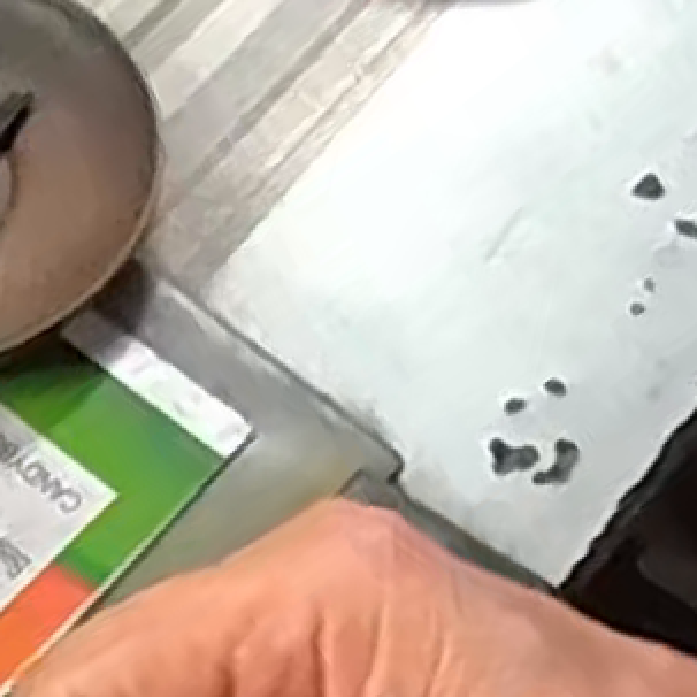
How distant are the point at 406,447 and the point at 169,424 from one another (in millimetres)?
51

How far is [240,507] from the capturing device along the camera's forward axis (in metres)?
0.32

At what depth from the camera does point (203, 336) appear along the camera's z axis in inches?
13.50

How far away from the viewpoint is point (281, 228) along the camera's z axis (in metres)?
0.36

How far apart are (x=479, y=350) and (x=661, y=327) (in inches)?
1.65

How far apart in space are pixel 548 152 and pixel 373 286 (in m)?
0.06

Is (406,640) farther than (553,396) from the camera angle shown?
No

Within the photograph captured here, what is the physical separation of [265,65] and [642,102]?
0.09m

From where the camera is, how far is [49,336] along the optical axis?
338 mm

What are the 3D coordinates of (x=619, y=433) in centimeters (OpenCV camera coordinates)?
(5.8, 1.9, 33.6)

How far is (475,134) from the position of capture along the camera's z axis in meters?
0.38

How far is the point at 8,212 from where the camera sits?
349 mm

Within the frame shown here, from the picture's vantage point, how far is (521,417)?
1.107 feet

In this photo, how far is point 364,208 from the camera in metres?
0.37

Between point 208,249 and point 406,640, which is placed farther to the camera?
point 208,249

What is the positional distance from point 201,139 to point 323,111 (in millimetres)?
32

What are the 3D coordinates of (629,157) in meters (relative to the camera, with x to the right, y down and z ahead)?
(0.068, -0.046, 0.381)

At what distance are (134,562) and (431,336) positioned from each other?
8.7 centimetres

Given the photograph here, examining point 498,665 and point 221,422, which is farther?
point 221,422

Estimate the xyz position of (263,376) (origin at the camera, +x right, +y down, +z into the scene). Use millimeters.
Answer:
(-19, 6, 339)

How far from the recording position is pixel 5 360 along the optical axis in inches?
13.24
